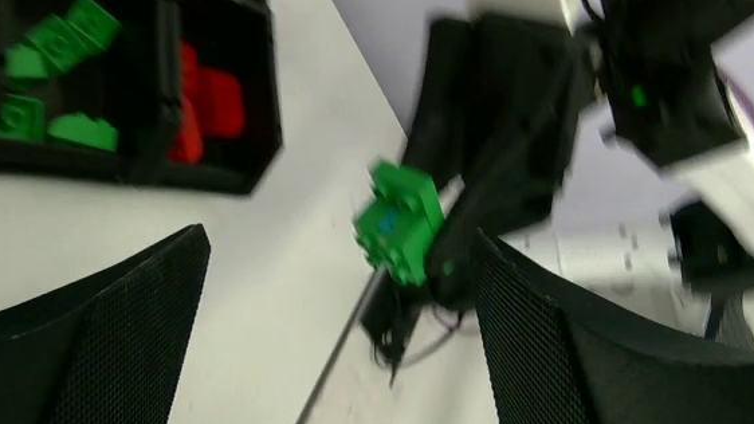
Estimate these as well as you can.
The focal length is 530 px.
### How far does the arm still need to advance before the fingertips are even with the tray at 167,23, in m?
About 0.267 meters along the axis.

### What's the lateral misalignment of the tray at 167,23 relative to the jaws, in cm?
Close to 14.6 centimeters to the left.

